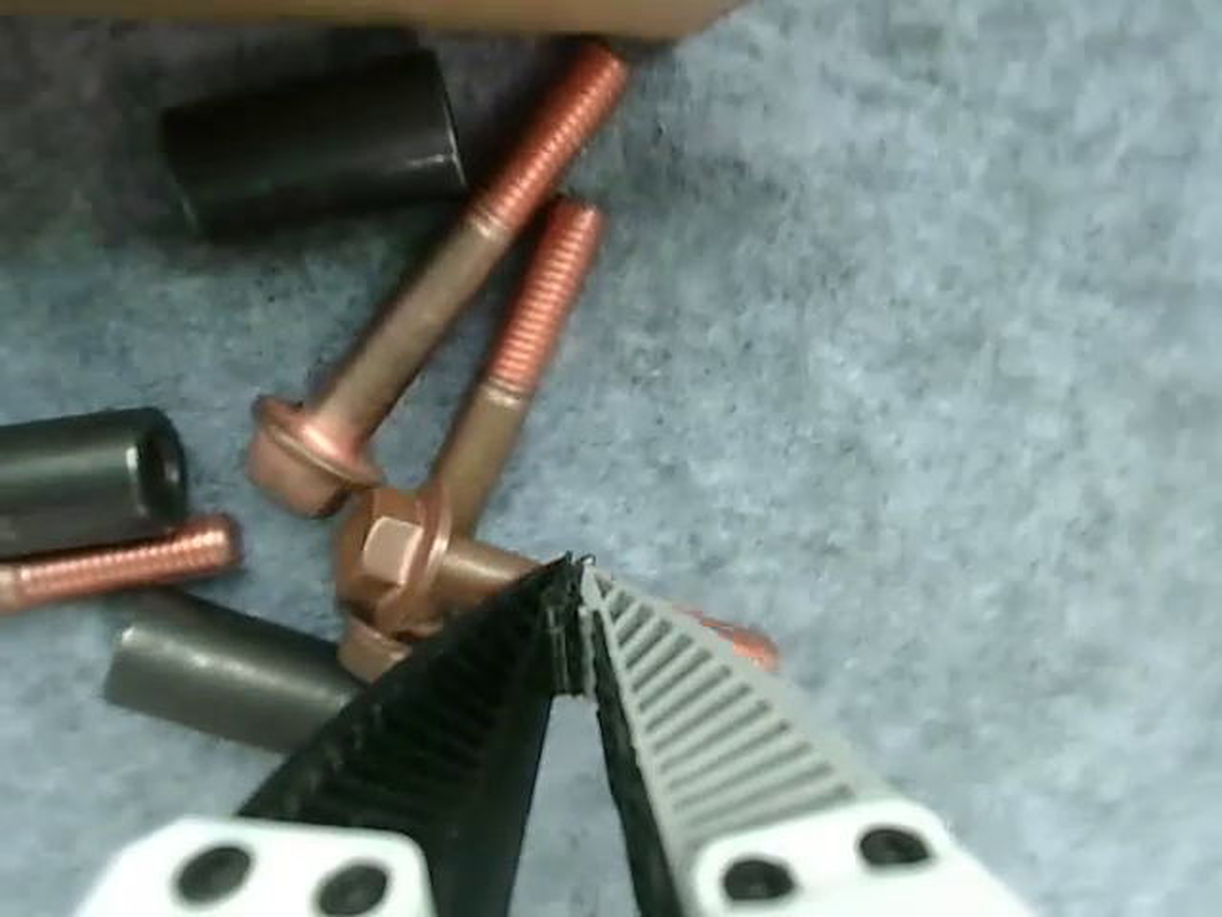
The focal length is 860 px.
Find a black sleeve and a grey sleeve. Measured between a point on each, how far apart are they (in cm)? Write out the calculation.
Black sleeve: pixel (86, 480), depth ≈ 11.3 cm
Grey sleeve: pixel (212, 669), depth ≈ 12.8 cm
Offset in the image plane ≈ 3.0 cm
Depth offset = 12.8 − 11.3 = 1.5 cm
Distance = √(offset in the image plane² + depth offset²) = √(3.0² + 1.5²) = 3.4 cm
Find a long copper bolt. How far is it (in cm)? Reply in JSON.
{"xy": [430, 308], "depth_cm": 12.0}
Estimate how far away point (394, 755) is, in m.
0.09
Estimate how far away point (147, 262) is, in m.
0.12
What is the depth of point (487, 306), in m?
0.13
